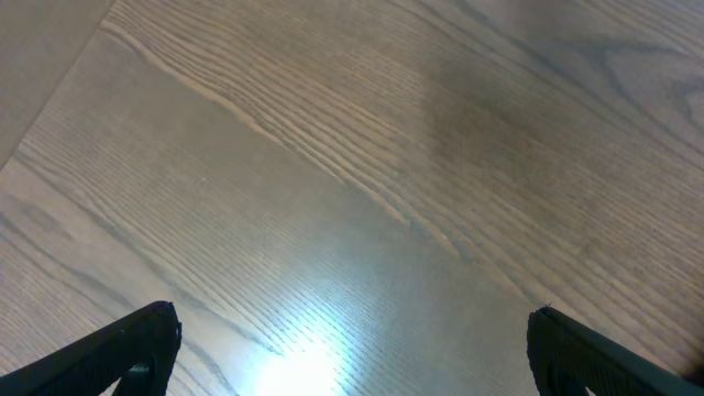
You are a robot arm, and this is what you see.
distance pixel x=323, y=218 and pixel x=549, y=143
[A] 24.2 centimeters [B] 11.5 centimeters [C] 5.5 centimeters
A
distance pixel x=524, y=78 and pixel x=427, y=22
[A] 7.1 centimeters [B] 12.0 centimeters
B
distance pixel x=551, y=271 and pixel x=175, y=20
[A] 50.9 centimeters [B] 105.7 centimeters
A
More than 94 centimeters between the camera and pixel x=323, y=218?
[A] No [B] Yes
A
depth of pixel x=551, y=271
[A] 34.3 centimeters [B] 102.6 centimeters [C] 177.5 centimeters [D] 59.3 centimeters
A
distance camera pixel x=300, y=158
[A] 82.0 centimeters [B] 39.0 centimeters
B
